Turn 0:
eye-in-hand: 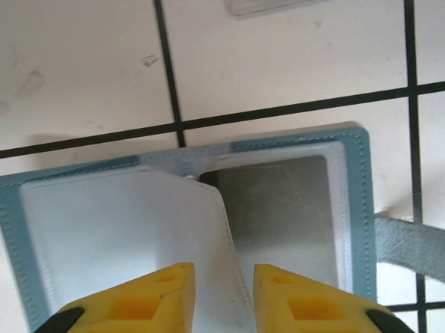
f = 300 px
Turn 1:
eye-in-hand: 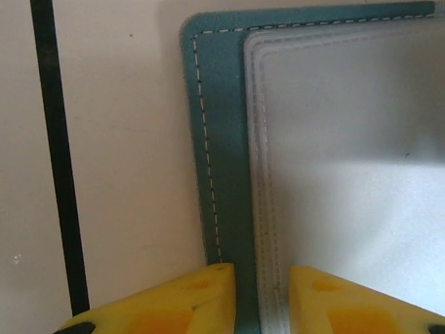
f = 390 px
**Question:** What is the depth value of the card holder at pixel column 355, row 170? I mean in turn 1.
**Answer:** Approximately 91 mm.

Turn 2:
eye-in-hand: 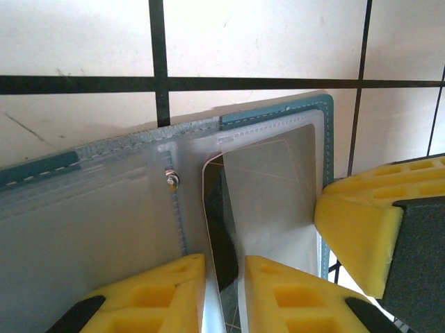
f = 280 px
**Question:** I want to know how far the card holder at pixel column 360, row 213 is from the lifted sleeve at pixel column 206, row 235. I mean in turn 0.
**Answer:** Approximately 67 mm.

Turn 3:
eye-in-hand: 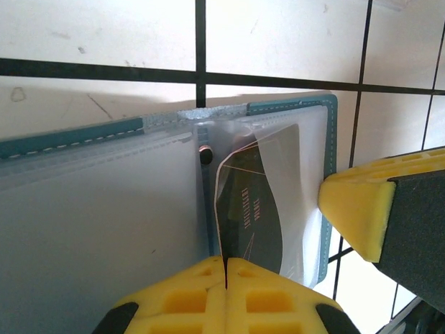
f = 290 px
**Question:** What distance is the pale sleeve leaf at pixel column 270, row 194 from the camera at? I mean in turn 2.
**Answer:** Approximately 106 mm.

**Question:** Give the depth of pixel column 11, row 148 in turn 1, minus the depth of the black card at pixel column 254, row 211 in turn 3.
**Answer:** -26 mm.

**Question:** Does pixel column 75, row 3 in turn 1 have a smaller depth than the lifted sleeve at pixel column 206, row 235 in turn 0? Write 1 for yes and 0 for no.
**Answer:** 1

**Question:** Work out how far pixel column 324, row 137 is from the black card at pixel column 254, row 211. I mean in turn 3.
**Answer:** Approximately 58 mm.

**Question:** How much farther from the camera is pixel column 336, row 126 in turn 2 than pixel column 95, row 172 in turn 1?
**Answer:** 41 mm.

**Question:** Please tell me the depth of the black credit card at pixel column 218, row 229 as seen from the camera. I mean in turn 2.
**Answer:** Approximately 94 mm.

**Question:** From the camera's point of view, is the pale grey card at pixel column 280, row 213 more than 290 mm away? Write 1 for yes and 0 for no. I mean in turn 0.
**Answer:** 0

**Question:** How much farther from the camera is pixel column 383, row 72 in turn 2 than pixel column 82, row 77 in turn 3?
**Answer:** 64 mm.

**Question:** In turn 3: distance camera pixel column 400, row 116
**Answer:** Approximately 187 mm.

